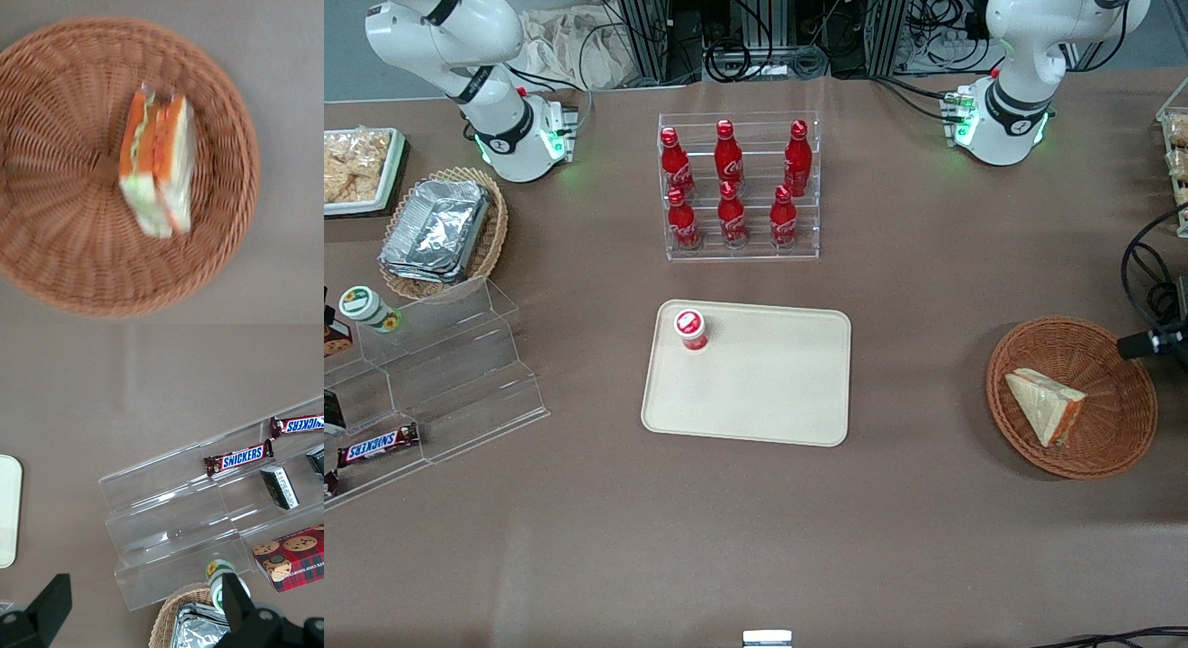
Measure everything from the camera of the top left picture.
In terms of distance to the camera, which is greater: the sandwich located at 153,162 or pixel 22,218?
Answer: Pixel 22,218
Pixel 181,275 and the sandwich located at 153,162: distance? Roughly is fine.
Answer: 160 mm
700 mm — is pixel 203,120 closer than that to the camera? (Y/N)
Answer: Y
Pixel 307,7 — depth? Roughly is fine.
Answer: 428 mm
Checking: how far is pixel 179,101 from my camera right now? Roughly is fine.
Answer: 395 mm
